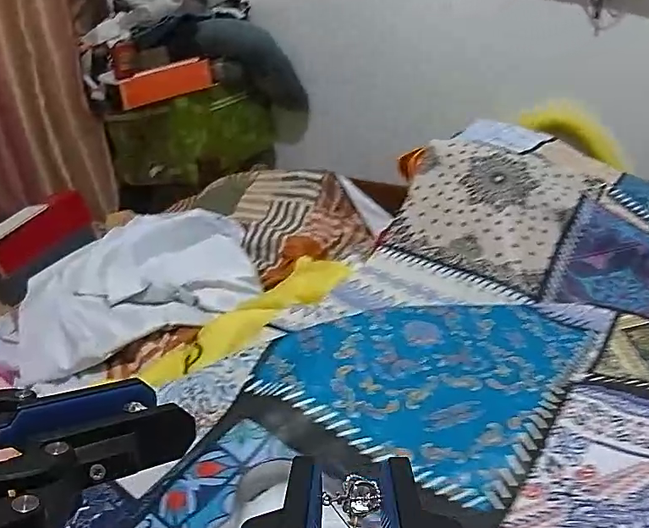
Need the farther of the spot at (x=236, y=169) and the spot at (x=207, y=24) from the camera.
spot at (x=236, y=169)

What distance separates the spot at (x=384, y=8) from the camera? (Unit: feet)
5

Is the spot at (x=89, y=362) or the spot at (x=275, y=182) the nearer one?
spot at (x=89, y=362)

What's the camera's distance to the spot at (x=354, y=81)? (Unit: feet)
5

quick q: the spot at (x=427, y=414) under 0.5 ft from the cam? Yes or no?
No

